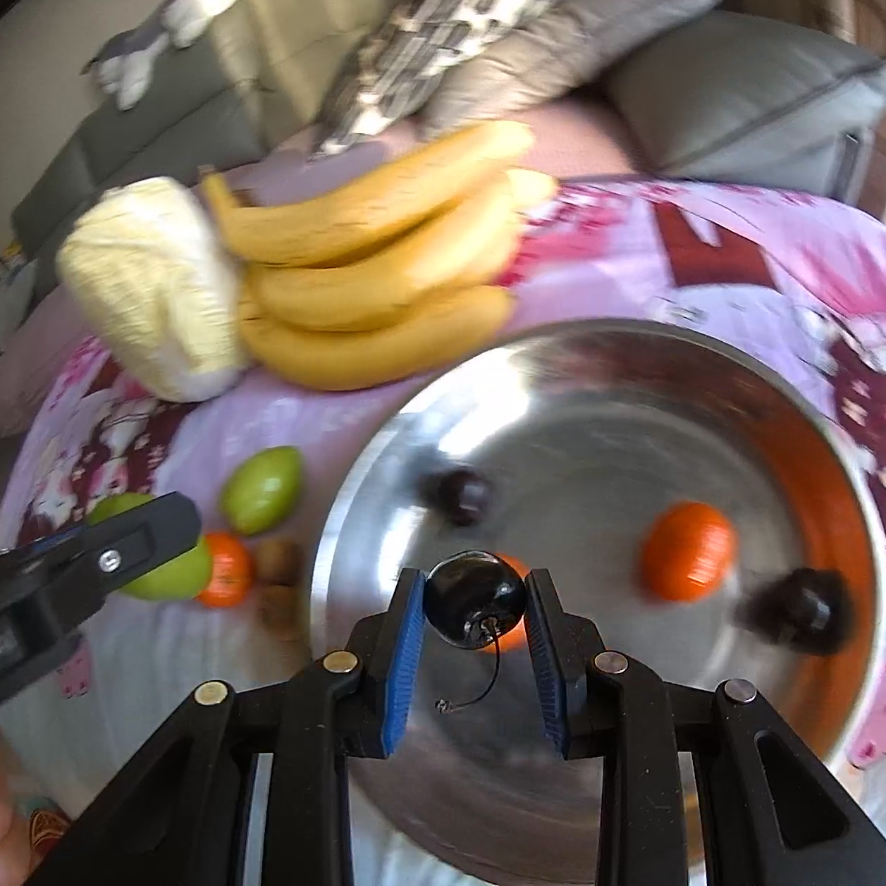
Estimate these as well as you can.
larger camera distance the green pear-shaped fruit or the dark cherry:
green pear-shaped fruit
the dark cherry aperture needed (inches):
1
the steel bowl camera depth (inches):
7
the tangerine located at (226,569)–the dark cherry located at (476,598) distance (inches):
6
